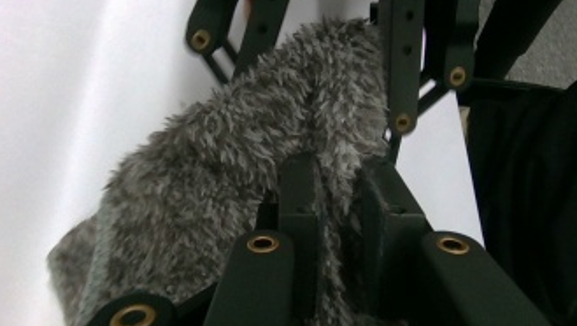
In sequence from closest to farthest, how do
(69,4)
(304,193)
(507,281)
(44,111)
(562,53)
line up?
(507,281) < (304,193) < (44,111) < (69,4) < (562,53)

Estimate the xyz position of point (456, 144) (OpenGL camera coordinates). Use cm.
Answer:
(9.0, 1.0, -20.0)

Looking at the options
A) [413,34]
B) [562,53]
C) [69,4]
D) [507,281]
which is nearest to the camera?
[507,281]

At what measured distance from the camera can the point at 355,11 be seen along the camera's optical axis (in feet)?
0.742

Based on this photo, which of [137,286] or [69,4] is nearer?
[137,286]

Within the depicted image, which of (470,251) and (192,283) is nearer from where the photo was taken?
(470,251)

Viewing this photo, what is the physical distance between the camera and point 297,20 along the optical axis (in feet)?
0.727

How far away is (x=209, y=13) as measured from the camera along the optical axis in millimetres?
120

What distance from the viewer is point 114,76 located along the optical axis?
0.666 feet

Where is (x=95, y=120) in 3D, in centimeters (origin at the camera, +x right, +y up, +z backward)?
(-9.8, 2.2, -19.4)

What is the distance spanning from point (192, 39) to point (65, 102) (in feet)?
0.367

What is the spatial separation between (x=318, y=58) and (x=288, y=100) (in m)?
0.014

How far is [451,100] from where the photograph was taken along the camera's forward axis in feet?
0.686

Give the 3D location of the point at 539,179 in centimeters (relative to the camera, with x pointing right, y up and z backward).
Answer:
(17.9, -1.2, -26.4)

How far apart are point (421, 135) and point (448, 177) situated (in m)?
0.026

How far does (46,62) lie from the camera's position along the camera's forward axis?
203 mm

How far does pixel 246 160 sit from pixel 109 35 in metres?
0.162

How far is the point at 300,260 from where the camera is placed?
7.5cm

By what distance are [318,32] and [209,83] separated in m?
0.115

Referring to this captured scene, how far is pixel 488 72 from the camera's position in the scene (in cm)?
46.9

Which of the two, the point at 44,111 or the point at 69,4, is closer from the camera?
the point at 44,111

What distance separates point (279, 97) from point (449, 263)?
0.057 m

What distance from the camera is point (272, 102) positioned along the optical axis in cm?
9.8
